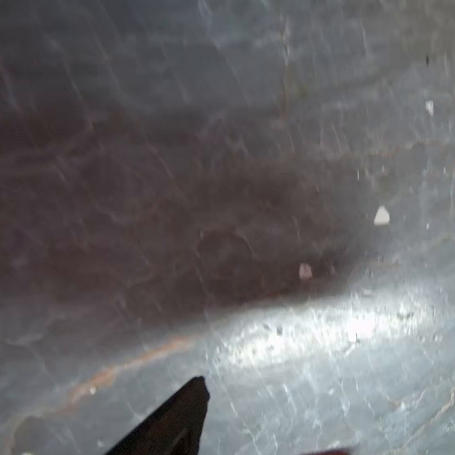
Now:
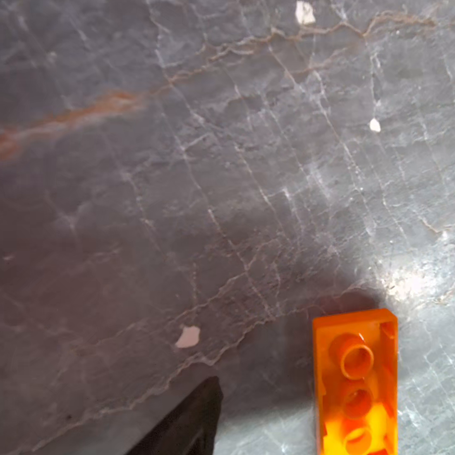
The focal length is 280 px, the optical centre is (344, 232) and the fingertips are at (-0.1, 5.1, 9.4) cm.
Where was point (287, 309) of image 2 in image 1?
out of view
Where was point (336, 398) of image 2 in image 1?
out of view
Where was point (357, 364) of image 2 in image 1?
out of view
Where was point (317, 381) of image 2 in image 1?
out of view
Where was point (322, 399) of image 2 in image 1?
out of view
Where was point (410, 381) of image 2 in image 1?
out of view
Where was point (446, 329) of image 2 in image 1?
out of view
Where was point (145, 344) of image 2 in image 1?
out of view
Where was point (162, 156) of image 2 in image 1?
[203, 372]
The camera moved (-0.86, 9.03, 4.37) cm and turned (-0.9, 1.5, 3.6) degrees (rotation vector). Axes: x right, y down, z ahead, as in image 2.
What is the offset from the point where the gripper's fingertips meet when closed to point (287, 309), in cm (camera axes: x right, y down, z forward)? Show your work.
In image 1: out of view, so can't triangulate
Depth by eye ≈ 11.0 cm
Right of the camera ≈ -2.2 cm
Down from the camera ≈ 2.8 cm
From the fingertips = (right, down, depth) - fingertips = (-2.2, 2.8, 11.0) - (-0.1, 5.1, 9.4) = (-2.1, -2.3, 1.6) cm
Between the fingers? no
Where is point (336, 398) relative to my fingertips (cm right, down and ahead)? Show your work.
In image 1: out of view, so can't triangulate
Depth by eye ≈ 10.8 cm
Right of the camera ≈ -0.3 cm
Down from the camera ≈ 6.0 cm
From the fingertips = (right, down, depth) - fingertips = (-0.3, 6.0, 10.8) - (-0.1, 5.1, 9.4) = (-0.2, 0.9, 1.4) cm
Between the fingers? maybe
